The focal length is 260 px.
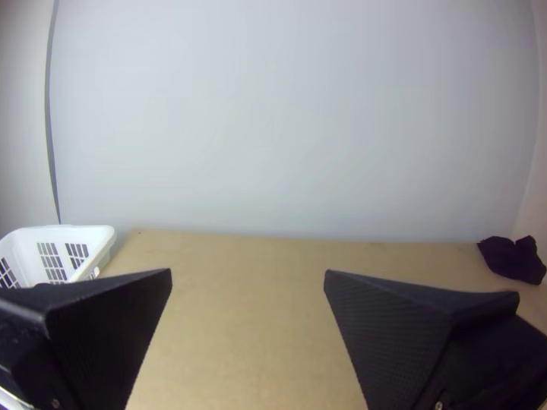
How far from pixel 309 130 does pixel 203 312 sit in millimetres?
487

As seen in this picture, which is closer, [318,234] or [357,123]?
[357,123]

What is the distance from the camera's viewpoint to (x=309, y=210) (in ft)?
2.35

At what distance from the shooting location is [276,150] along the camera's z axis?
65.5cm

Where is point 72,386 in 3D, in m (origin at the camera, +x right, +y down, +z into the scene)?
(-0.045, 0.043, 0.036)

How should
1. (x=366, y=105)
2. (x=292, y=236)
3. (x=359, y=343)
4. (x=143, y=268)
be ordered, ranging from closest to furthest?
(x=359, y=343) < (x=143, y=268) < (x=366, y=105) < (x=292, y=236)

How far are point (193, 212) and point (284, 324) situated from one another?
44.3 centimetres

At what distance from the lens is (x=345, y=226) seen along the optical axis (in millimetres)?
741

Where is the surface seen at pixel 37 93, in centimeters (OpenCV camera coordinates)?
(-75.8, -38.1, 53.4)

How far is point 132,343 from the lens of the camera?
6.7 centimetres

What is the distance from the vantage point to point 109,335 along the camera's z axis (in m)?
0.06

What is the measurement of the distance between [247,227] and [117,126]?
1.532 ft

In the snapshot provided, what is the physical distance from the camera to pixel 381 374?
64 mm

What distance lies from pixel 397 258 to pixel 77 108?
0.97 m

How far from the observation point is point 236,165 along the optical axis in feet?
2.18

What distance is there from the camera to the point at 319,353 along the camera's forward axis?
31.9 centimetres

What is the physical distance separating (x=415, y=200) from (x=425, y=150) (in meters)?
0.15

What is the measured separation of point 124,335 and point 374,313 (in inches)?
3.05

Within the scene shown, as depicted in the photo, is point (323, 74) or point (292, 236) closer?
point (323, 74)

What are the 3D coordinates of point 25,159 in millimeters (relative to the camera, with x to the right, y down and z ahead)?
(-873, -174, 607)

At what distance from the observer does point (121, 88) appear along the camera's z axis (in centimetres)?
57.0

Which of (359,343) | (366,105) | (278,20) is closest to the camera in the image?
(359,343)

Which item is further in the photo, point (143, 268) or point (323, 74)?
point (323, 74)
